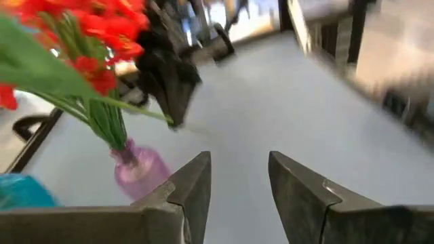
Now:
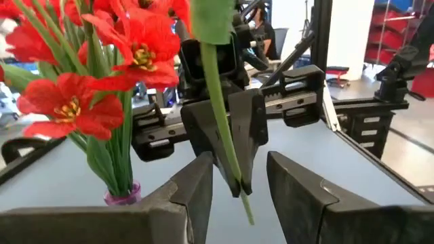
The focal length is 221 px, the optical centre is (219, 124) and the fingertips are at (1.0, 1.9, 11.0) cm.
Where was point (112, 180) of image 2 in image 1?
[109, 136]
